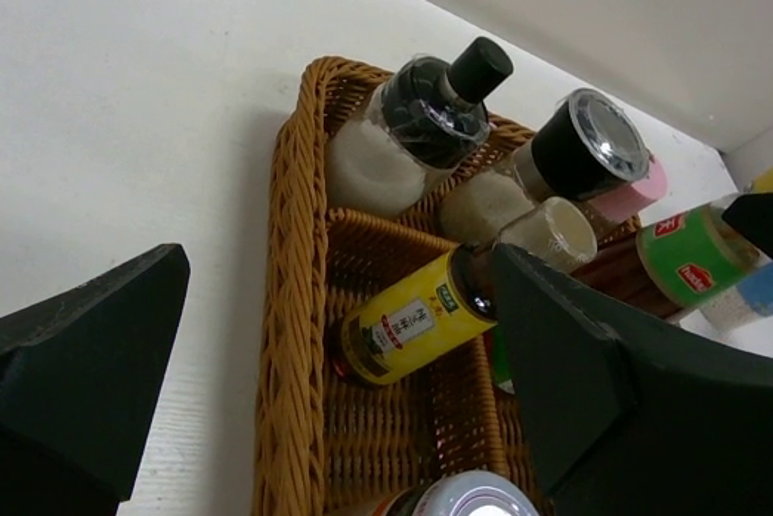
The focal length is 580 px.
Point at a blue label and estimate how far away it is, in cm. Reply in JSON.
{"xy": [770, 292], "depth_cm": 50.9}
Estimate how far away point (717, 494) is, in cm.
6.1
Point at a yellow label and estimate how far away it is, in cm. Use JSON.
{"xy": [419, 318], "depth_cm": 25.7}
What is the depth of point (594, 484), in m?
0.087
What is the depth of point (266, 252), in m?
0.335
